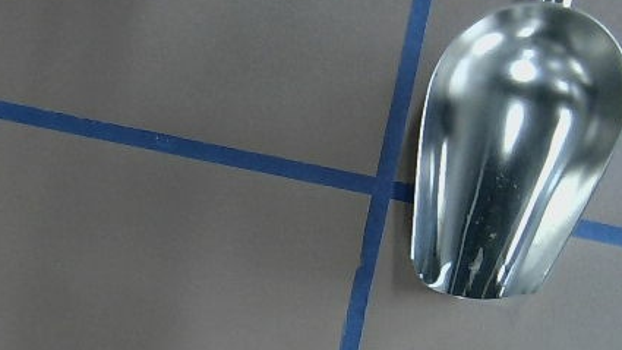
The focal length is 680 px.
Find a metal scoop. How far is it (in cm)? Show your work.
Position in the image: (514, 157)
Edge pixels: (436, 64), (616, 144)
Size in pixels = √((616 − 436)² + (144 − 64)²) = 197 px
Physical size ≈ 9.7 cm
Distance from the camera = focal length × physical size ÷ size in pixels = 680 × 9.7 ÷ 197 = 33.5 cm
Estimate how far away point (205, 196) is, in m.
0.371
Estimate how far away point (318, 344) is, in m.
0.370
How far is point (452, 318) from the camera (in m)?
0.369
